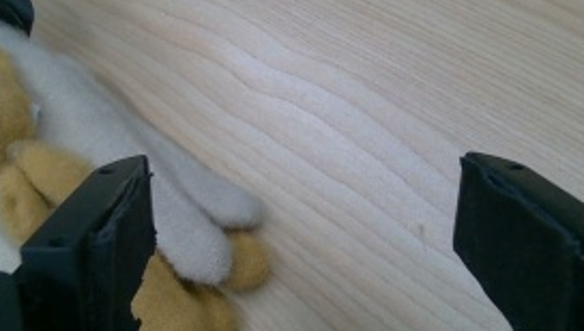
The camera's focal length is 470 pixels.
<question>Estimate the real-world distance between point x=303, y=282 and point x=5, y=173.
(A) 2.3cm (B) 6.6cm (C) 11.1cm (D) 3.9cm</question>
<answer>C</answer>
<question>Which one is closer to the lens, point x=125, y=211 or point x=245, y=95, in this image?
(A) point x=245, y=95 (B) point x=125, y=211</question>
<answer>B</answer>
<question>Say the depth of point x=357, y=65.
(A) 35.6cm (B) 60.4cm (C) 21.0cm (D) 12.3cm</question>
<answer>C</answer>
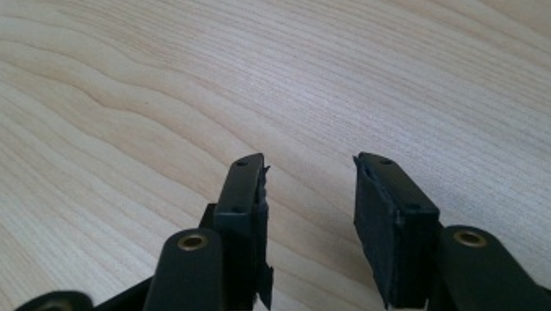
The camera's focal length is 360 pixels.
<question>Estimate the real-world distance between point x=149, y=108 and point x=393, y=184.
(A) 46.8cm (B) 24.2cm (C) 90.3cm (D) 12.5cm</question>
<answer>D</answer>
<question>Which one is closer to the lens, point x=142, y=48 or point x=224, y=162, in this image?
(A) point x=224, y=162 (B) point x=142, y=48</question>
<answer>A</answer>
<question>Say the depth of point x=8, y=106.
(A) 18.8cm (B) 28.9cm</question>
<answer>A</answer>
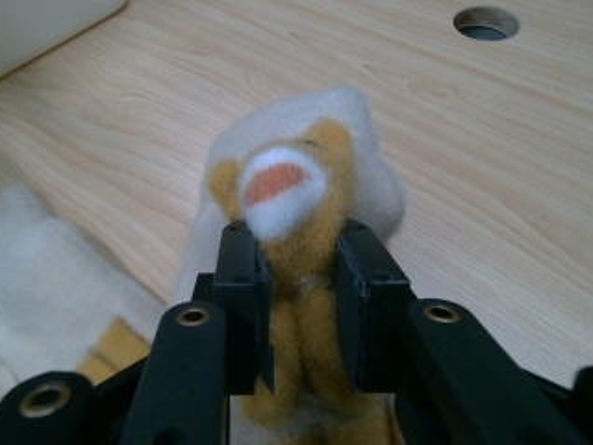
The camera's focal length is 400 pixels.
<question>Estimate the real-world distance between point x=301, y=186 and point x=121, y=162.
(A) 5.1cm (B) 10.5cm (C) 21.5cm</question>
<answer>C</answer>
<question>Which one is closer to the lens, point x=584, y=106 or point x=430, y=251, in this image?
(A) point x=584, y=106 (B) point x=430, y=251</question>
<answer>B</answer>
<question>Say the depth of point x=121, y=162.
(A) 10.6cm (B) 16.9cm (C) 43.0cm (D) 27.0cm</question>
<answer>D</answer>
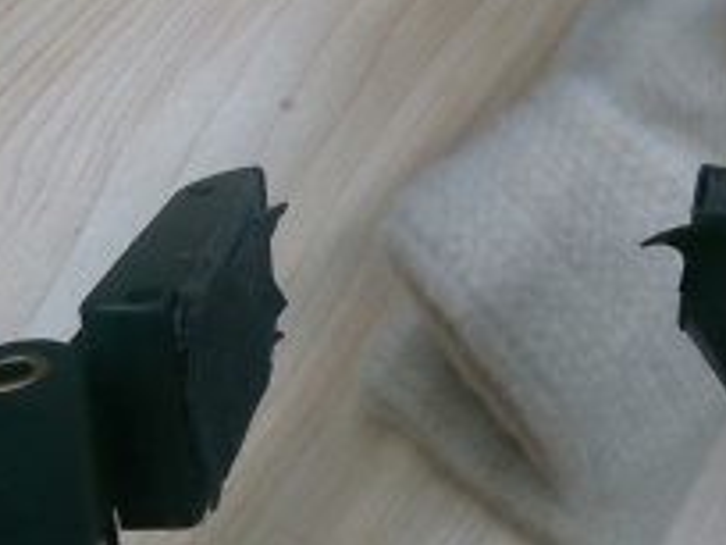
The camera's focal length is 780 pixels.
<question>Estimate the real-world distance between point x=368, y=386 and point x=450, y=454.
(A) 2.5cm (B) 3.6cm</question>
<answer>A</answer>
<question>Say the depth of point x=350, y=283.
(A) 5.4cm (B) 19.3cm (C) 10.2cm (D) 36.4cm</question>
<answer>B</answer>
